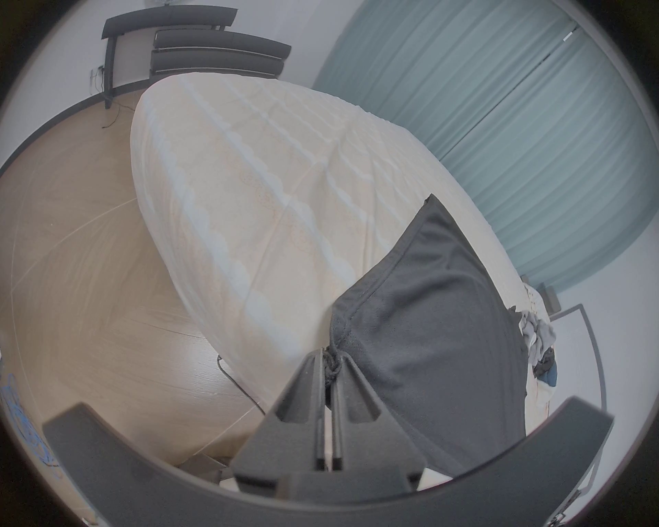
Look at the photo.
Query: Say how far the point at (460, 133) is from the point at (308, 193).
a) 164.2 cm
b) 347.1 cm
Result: a
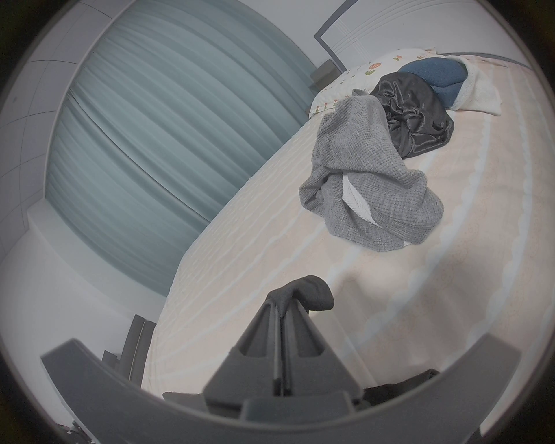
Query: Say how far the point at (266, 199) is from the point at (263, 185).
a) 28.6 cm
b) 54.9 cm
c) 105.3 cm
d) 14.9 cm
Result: d
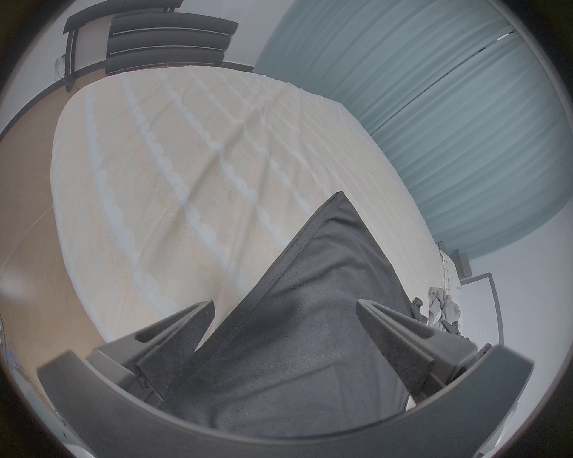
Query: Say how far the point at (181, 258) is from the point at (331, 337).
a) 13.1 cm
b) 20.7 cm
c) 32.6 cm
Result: b
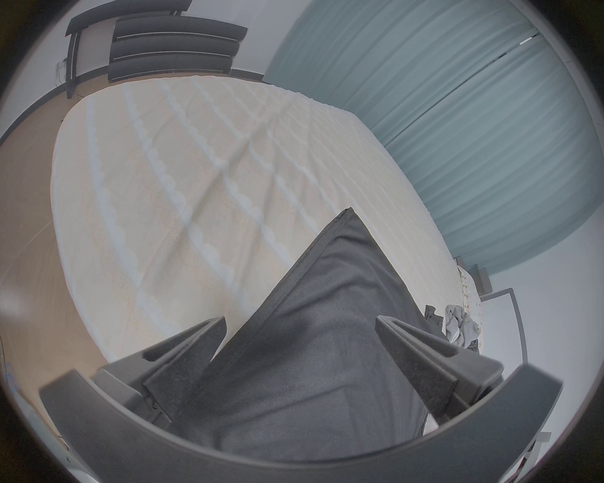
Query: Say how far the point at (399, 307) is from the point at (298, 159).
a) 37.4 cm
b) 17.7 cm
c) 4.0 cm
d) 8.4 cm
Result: a
